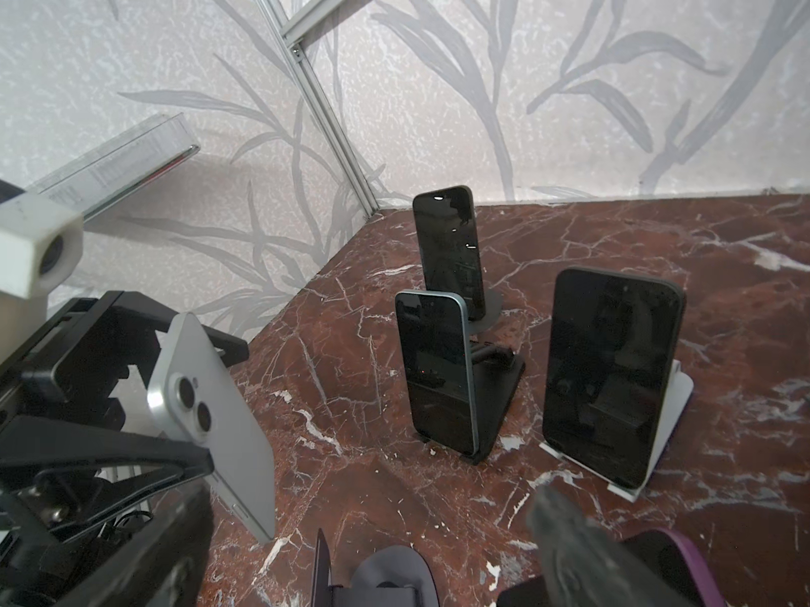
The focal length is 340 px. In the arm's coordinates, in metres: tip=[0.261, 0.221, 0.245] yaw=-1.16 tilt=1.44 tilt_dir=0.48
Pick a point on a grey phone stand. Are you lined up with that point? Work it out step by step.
Grey phone stand: at (391, 580)
Where the gripper would land, going straight down: below the image
Gap right in the image: about -0.097 m
Gap up in the image: about 0.063 m
Image right, in the arm's axes = (cos(yaw), sin(yaw)) = (cos(-1.16), sin(-1.16)) = (0.399, -0.917)
Image up, in the arm's axes = (-sin(yaw), cos(yaw)) = (0.917, 0.399)
Move = gap right * image right + gap up * image up = -0.097 * (0.399, -0.917) + 0.063 * (0.917, 0.399) = (0.019, 0.114) m
Target = tip + move = (0.261, 0.221) + (0.019, 0.114) = (0.280, 0.335) m
Length of the move = sqrt(0.019^2 + 0.114^2) = 0.116 m
Lined up (within 0.02 m)? 0.116 >= 0.02, so no
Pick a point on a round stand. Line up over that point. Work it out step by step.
Round stand: at (496, 302)
Where the gripper would land, going straight down: below the image
Gap right in the image: about 0.080 m
Gap up in the image: about 0.325 m
Image right, in the arm's axes = (cos(yaw), sin(yaw)) = (cos(-1.16), sin(-1.16)) = (0.399, -0.917)
Image up, in the arm's axes = (-sin(yaw), cos(yaw)) = (0.917, 0.399)
Move = gap right * image right + gap up * image up = 0.080 * (0.399, -0.917) + 0.325 * (0.917, 0.399) = (0.330, 0.056) m
Target = tip + move = (0.261, 0.221) + (0.330, 0.056) = (0.591, 0.277) m
Length of the move = sqrt(0.330^2 + 0.056^2) = 0.335 m
Already lined up (within 0.02 m)? 0.335 >= 0.02, so no
